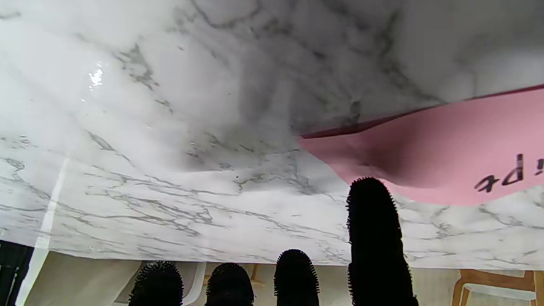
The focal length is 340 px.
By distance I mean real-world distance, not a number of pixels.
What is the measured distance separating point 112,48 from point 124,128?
1.92 inches

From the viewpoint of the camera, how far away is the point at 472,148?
0.124 meters

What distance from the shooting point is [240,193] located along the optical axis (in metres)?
0.205

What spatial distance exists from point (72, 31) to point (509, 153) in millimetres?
153

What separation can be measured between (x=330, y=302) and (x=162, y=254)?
24.9 centimetres

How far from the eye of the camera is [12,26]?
0.097 metres

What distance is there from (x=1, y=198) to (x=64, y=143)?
150 millimetres

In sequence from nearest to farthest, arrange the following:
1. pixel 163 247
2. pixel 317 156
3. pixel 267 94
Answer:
pixel 267 94
pixel 317 156
pixel 163 247

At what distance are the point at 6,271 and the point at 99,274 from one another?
0.388 feet

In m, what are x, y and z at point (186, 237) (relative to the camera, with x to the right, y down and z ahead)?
(-0.083, 0.085, 0.339)

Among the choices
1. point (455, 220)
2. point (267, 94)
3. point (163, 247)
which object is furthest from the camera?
point (163, 247)

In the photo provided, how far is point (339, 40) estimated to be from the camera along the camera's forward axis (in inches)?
3.41

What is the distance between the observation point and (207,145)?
0.149 metres

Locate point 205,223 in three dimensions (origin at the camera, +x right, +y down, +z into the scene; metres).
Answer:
(-0.054, 0.058, 0.279)

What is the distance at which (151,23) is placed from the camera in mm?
91

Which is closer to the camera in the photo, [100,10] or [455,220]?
[100,10]

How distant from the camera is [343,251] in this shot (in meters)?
0.346

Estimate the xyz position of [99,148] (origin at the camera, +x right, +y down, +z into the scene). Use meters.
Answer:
(-0.078, -0.002, 0.164)

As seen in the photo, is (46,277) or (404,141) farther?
(46,277)

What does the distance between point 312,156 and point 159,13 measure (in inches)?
3.26

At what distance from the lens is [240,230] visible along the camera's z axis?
0.293 meters

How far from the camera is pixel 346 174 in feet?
0.518
